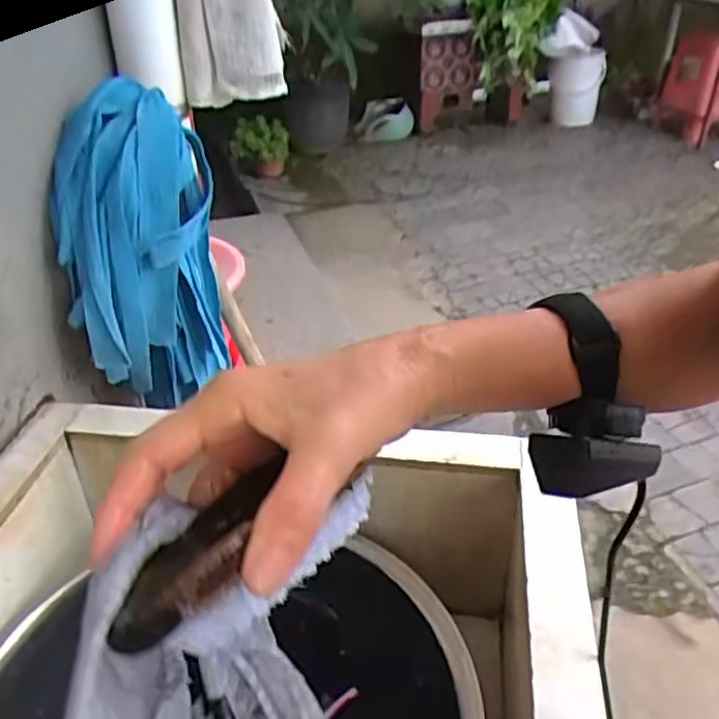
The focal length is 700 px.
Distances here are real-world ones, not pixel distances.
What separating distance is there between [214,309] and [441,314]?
1.697 metres

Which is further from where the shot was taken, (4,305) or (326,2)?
(326,2)

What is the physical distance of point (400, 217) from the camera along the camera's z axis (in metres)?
2.932

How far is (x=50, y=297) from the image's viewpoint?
733 millimetres

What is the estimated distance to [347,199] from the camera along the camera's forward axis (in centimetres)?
289.4

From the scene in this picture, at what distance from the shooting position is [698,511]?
1624 mm

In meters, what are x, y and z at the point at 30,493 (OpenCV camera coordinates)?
(-0.308, 0.126, 0.656)

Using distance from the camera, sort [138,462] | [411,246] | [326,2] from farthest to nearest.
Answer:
[411,246] → [326,2] → [138,462]

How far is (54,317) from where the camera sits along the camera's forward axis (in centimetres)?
74.3

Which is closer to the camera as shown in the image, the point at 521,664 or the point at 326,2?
the point at 521,664

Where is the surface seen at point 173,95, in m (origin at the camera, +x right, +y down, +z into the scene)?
(-0.211, -0.299, 0.795)

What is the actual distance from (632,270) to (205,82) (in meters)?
2.158

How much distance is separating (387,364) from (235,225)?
225.3cm

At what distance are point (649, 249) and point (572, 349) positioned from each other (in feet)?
8.618

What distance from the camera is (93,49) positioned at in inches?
29.01

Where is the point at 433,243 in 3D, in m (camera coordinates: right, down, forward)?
(0.293, -0.458, 2.776)

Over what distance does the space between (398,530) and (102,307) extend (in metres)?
0.370

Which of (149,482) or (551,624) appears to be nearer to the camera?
(149,482)

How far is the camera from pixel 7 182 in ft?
3.015

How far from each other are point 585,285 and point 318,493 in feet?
8.167

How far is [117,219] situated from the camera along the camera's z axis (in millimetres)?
671

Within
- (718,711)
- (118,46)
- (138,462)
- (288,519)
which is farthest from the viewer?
(718,711)

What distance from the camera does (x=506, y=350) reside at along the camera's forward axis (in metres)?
0.321
